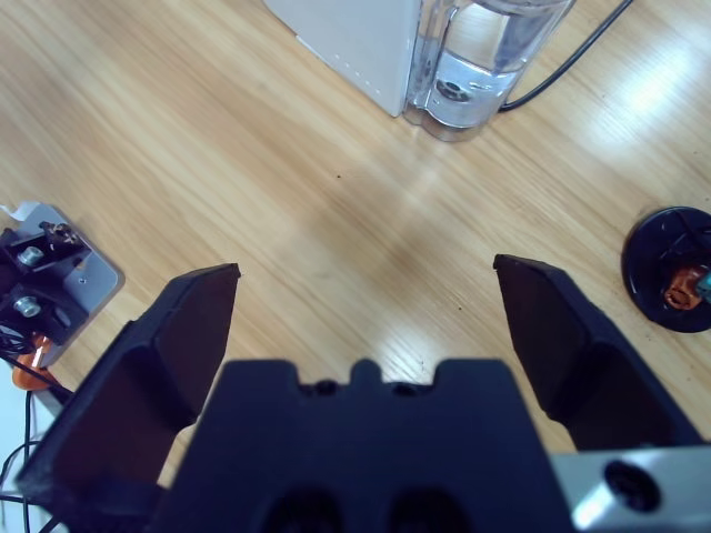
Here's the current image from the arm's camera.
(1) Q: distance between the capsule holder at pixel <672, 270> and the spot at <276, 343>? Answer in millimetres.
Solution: 342 mm
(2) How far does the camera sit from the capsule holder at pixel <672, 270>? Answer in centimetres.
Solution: 27.2 cm
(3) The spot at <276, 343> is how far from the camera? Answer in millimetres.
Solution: 288 mm
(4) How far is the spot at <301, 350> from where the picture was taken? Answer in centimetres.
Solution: 28.7 cm
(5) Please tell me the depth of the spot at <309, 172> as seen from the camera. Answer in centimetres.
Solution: 30.0 cm
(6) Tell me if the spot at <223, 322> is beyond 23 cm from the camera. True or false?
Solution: false
